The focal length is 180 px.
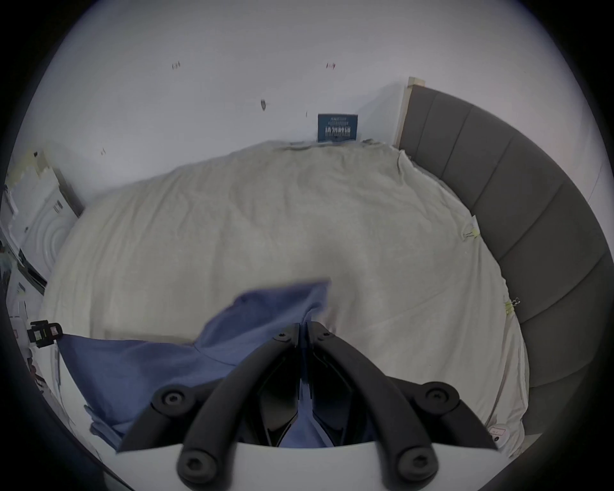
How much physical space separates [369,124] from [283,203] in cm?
61.2

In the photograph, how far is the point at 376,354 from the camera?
218 millimetres

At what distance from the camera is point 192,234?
1.233 ft

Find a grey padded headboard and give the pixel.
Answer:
[518,205]

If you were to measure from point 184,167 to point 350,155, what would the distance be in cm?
70.0

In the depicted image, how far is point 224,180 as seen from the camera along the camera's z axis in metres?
0.51

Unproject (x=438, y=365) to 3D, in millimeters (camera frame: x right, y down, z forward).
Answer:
(203, 184, 190)

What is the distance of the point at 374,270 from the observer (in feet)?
0.98

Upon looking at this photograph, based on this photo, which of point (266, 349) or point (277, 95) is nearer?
point (266, 349)

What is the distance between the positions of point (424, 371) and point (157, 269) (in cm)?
54.7

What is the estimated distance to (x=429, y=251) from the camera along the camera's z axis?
0.31 m

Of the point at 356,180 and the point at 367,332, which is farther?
the point at 356,180

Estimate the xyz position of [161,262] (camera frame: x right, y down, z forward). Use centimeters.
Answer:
(-33.2, 3.8, 32.8)

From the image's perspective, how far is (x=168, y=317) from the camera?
0.839ft

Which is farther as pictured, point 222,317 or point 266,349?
point 222,317

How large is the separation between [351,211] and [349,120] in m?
0.55

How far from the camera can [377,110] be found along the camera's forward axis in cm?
61.3

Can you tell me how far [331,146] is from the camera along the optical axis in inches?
25.28
